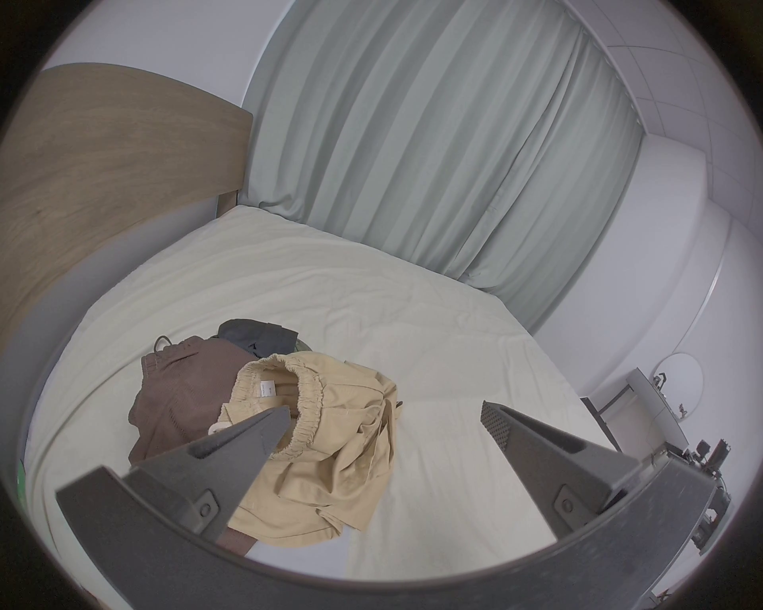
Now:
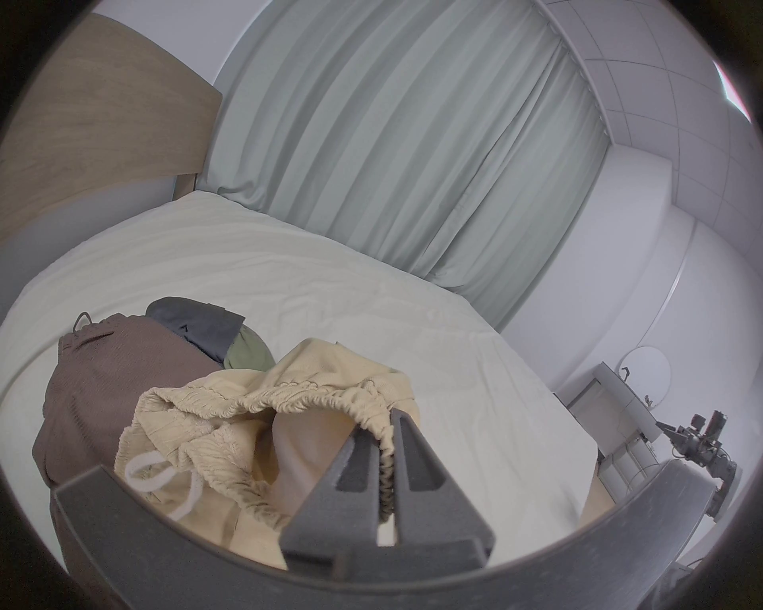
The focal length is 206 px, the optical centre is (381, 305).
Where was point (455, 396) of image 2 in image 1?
[476, 400]
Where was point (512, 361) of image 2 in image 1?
[541, 365]
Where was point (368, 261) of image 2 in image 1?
[403, 266]
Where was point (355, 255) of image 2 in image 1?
[390, 260]
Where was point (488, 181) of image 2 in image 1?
[520, 180]
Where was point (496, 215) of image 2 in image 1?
[530, 215]
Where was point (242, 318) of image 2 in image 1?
[296, 334]
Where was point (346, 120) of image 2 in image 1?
[375, 130]
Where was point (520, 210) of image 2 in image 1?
[555, 208]
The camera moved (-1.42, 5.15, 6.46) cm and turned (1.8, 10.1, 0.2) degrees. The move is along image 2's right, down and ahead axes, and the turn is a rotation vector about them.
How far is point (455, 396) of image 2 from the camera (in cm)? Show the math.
Match in image 1: (476, 400)
Lens distortion: too large to triangulate
Depth by eye ≈ 47.2 cm
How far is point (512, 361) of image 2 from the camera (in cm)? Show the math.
Match in image 1: (541, 365)
Lens distortion: too large to triangulate
Depth by eye ≈ 96.5 cm
